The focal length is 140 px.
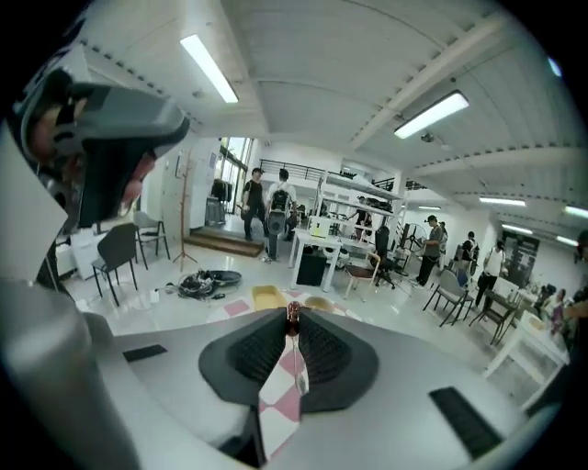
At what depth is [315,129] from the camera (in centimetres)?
254.5

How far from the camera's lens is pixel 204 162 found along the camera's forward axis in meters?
3.208

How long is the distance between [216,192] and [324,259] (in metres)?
4.133

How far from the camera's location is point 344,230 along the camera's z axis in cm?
675.6

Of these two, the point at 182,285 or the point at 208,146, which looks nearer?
the point at 182,285

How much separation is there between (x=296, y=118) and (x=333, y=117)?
74.6cm

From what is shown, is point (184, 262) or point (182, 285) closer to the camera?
point (182, 285)

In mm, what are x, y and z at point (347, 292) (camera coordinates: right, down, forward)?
(742, 769, 1765)

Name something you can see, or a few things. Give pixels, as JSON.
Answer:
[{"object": "thin metal spoon", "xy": [294, 322]}]

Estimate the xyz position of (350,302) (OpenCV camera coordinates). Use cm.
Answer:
(80.3, 93.6, 178.1)

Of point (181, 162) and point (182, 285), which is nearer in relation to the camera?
point (182, 285)

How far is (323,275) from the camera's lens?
2.435m

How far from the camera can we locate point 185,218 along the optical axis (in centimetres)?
259.3

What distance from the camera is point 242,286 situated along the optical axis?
1761 millimetres

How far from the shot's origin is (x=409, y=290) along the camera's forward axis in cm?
230.1

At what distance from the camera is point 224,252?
261.9cm

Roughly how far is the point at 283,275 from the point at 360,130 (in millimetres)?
3137

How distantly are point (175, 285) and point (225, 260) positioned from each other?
1055mm
